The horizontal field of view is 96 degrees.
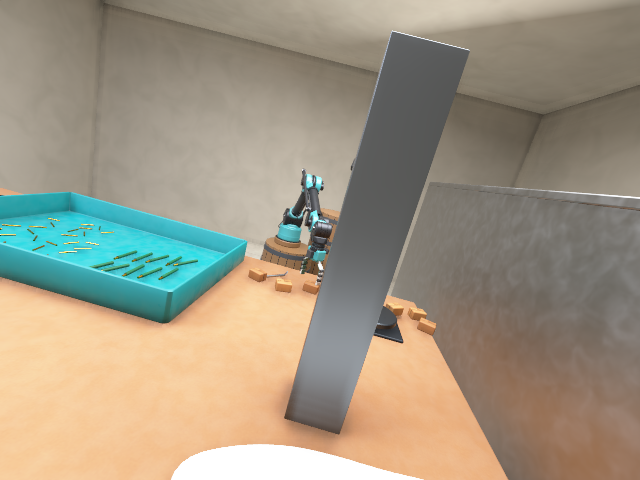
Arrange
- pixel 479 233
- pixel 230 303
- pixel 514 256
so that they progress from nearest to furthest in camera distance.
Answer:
pixel 514 256
pixel 230 303
pixel 479 233

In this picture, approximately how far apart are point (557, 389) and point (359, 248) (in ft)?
2.028

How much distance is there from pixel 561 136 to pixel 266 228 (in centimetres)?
384.4

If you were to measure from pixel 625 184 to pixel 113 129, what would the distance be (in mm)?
5978

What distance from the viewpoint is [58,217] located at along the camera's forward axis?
1503 mm

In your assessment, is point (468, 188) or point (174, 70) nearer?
point (468, 188)

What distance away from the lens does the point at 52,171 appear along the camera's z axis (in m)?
3.806

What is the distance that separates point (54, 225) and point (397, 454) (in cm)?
173.8

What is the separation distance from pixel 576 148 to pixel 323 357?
3.742m

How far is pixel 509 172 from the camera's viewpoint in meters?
3.875

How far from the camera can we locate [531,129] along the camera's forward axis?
3738 mm

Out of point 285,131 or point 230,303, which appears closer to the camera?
point 230,303

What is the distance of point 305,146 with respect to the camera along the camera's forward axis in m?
4.041

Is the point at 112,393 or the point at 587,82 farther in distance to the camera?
the point at 587,82

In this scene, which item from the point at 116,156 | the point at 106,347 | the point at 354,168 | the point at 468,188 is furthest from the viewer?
the point at 116,156

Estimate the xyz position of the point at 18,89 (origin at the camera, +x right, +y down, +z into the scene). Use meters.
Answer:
(-3.353, -1.674, 3.195)

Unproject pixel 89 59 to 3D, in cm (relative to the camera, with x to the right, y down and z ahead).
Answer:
(-312.0, -244.3, 388.9)

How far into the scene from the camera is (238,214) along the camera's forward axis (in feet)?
14.256

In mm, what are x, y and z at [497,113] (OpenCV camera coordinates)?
(2307, -1644, 3733)

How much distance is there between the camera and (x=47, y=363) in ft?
2.225

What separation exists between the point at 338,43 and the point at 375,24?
0.697 m

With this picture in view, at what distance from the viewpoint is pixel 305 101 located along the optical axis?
3.912 metres

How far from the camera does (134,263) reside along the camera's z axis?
4.051ft
